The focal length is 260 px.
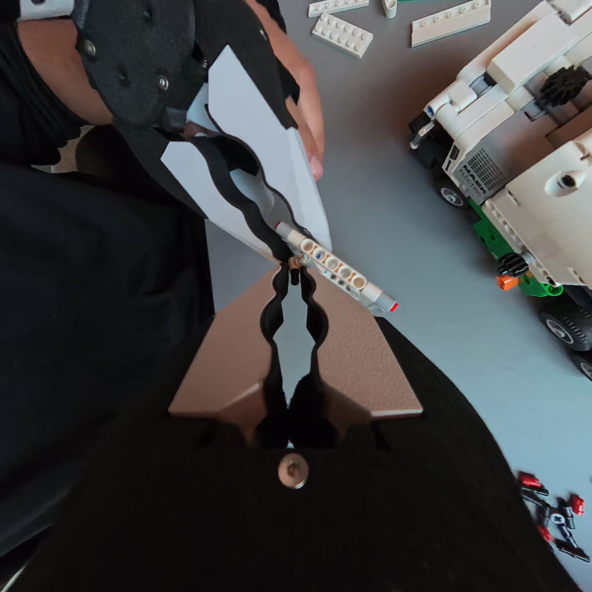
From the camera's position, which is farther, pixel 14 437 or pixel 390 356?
pixel 14 437

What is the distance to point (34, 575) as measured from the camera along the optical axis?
4.2 cm

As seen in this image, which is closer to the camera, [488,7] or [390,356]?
[390,356]

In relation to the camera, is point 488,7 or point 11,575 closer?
point 488,7

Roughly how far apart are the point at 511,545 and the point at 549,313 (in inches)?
6.63

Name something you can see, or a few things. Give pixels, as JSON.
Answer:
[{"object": "tan-black pin", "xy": [294, 276]}]

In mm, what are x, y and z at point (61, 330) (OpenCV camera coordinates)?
(-215, 31, 237)

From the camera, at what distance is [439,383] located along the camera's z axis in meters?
0.071

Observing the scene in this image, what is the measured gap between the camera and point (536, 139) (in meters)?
0.111

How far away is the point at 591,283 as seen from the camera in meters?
0.104

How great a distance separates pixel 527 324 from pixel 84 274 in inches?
15.00

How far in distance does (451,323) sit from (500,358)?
40 mm

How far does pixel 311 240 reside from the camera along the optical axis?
0.134 metres

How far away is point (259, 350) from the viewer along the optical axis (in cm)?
8.2

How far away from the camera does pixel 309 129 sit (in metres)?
0.157

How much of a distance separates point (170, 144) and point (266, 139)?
5.7cm

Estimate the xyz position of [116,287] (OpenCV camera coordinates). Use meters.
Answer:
(-0.191, -0.009, 0.274)

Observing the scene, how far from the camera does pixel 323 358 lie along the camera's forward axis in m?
0.079
